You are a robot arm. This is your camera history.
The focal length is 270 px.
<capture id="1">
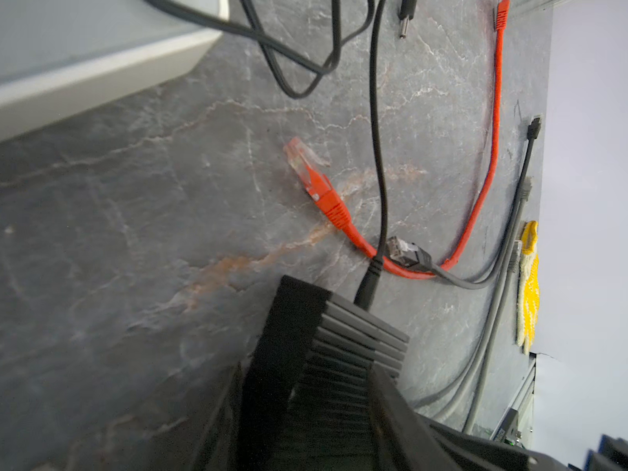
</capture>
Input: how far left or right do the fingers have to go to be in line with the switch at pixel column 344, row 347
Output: Right: 17 millimeters
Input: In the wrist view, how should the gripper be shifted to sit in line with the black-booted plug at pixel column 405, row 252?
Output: Right: 65 millimeters and up: 7 millimeters
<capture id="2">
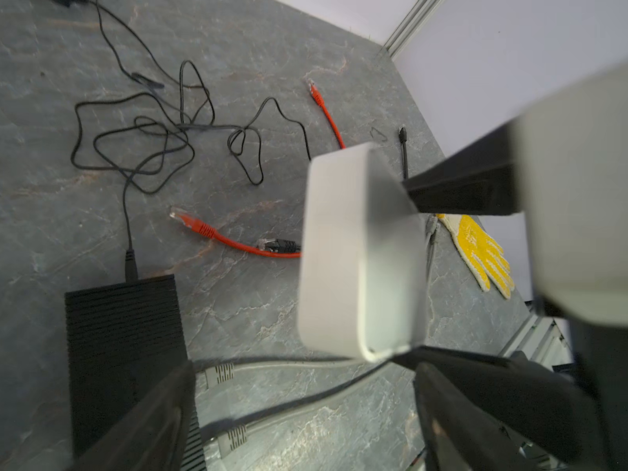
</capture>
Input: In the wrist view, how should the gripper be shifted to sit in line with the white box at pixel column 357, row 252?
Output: Right: 19 millimeters and up: 47 millimeters
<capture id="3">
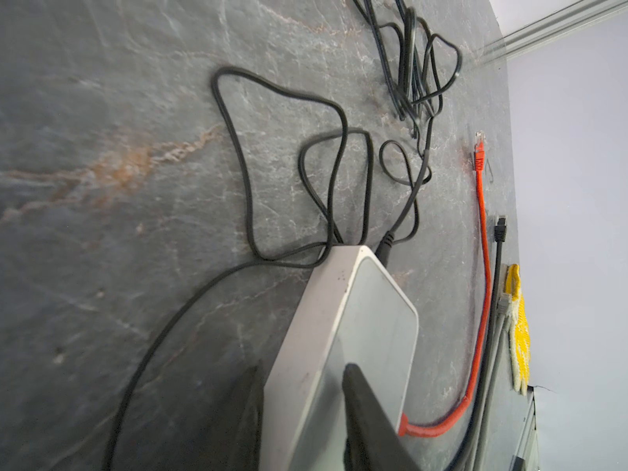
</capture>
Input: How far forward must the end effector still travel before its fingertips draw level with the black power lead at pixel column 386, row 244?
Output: 82 millimeters
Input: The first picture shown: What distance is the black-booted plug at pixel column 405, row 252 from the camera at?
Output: 156 millimeters
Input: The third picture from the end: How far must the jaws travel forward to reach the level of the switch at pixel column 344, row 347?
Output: 5 millimeters
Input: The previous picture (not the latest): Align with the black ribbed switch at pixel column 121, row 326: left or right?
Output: Left
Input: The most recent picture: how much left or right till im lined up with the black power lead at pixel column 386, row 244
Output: Right: 57 millimeters
